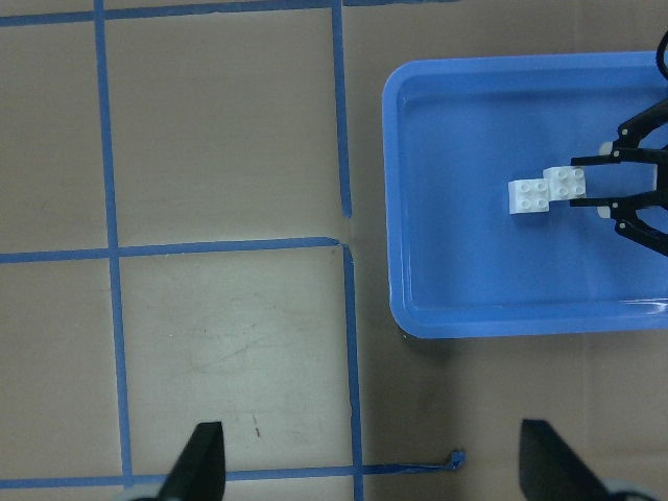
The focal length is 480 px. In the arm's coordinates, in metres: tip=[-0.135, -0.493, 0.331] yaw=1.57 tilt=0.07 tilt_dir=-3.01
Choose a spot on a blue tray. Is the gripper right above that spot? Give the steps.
Blue tray: at (472, 125)
Where the gripper would land: (352, 296)
Error right in the picture ≈ 0.122 m
Error up in the picture ≈ 0.173 m
Picture right, in the arm's axes = (cos(yaw), sin(yaw)) = (cos(1.57), sin(1.57)) = (0.001, 1.000)
Picture up, in the arm's axes = (-sin(yaw), cos(yaw)) = (-1.000, 0.001)
Move = error right × picture right + error up × picture up = 0.122 × (0.001, 1.000) + 0.173 × (-1.000, 0.001) = (-0.173, 0.122) m
Goal = tip + move = (-0.135, -0.493) + (-0.173, 0.122) = (-0.308, -0.371) m
Distance to move = √((-0.173)² + 0.122²) = 0.212 m
Lined up (within 0.02 m)? 0.212 ≥ 0.02, so no
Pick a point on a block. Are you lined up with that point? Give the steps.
Block: at (529, 195)
Where the gripper would land: (352, 296)
Error right in the picture ≈ 0.172 m
Error up in the picture ≈ 0.100 m
Picture right, in the arm's axes = (cos(yaw), sin(yaw)) = (cos(1.57), sin(1.57)) = (0.001, 1.000)
Picture up, in the arm's axes = (-sin(yaw), cos(yaw)) = (-1.000, 0.001)
Move = error right × picture right + error up × picture up = 0.172 × (0.001, 1.000) + 0.100 × (-1.000, 0.001) = (-0.100, 0.172) m
Goal = tip + move = (-0.135, -0.493) + (-0.100, 0.172) = (-0.235, -0.321) m
Distance to move = √((-0.100)² + 0.172²) = 0.199 m
Lined up (within 0.02 m)? 0.199 ≥ 0.02, so no
